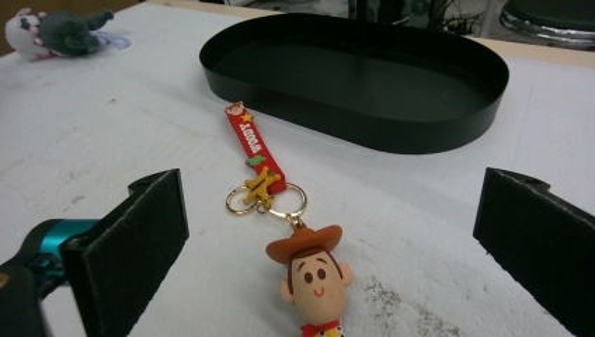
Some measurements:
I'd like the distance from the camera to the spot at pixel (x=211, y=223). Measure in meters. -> Close to 0.197 m.
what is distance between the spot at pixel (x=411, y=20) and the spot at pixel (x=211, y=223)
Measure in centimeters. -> It comes to 164.2 cm.
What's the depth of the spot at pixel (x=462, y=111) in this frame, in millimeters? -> The camera is 250 mm from the spot at pixel (x=462, y=111).
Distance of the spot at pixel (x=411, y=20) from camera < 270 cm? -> Yep
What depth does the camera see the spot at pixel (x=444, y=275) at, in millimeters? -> Somewhere near 157 mm.
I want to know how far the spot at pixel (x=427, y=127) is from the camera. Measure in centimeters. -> 20.3 cm, roughly.
